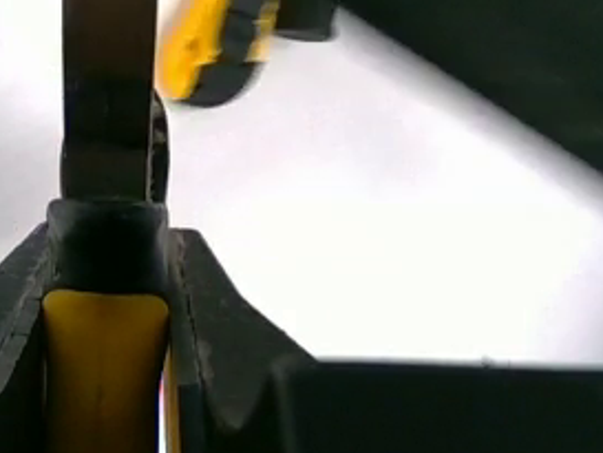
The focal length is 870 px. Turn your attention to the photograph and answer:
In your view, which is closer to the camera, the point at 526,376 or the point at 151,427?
the point at 526,376

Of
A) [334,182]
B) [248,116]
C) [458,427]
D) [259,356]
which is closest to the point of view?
[458,427]

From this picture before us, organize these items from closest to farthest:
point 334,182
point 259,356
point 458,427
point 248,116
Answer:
point 458,427
point 259,356
point 248,116
point 334,182

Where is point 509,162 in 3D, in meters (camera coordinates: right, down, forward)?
(0.079, -0.026, 0.353)

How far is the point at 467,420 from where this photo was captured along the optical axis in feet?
0.118

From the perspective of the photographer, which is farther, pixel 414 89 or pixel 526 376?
pixel 414 89

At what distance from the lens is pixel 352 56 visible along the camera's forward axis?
0.943ft

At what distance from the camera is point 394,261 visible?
31.7 centimetres

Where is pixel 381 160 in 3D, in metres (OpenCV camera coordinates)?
(0.026, -0.023, 0.304)

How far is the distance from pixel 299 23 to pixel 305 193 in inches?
2.22

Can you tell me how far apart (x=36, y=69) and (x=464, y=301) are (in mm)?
197

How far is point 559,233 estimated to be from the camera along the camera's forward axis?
384mm

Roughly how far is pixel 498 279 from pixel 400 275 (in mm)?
57

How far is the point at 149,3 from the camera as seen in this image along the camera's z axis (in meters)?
0.087

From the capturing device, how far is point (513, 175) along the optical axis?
356 mm

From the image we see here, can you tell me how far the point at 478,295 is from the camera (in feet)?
1.156

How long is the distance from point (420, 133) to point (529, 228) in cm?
7.8

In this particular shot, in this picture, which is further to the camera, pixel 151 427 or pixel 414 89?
pixel 414 89

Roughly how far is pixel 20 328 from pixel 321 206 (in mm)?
198

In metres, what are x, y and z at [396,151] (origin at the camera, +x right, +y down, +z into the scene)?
(0.032, -0.026, 0.308)

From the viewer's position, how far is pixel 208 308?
0.105m

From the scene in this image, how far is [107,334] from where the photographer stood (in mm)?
96
